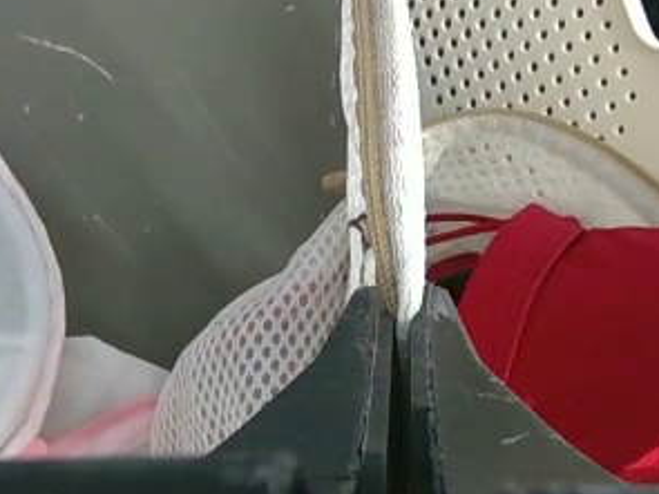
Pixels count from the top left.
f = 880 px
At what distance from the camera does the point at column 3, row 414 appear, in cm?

29.2 cm

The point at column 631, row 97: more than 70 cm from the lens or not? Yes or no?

no

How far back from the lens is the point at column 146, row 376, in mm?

325 mm

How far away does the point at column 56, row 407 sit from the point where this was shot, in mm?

306 mm

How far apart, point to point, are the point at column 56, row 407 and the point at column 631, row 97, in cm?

23.9 cm

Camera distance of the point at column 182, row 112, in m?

0.387 m

